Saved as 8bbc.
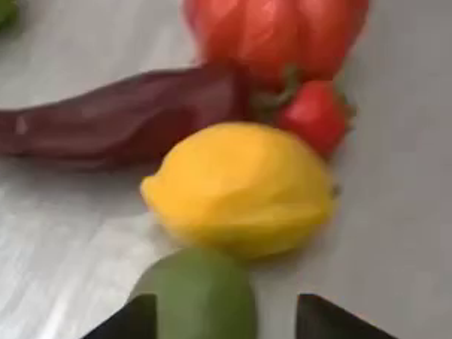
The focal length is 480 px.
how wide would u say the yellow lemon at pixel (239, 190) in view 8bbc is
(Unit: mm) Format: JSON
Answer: {"result_mm": 57}
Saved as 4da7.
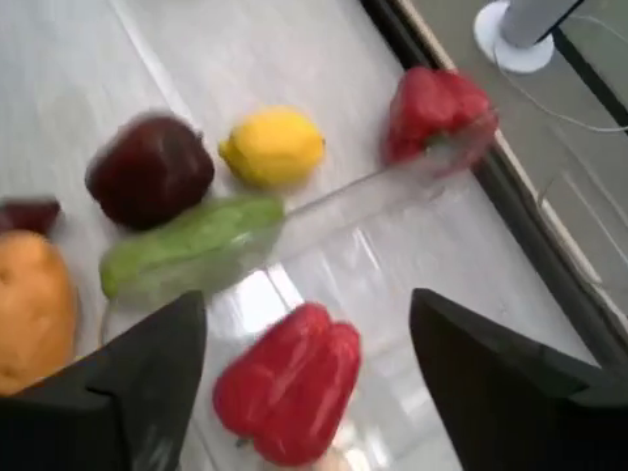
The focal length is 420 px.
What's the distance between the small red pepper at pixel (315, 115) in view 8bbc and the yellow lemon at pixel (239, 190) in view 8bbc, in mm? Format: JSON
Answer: {"result_mm": 55}
